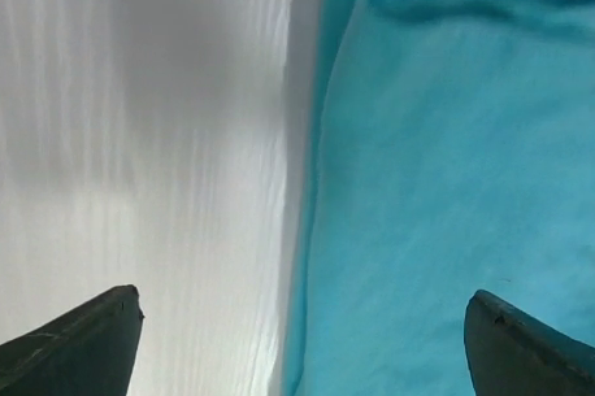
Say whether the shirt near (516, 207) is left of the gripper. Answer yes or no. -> no
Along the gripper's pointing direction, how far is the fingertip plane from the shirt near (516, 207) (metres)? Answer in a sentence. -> For the fingertips to be even with the shirt near (516, 207), the arm must advance 0.072 metres.
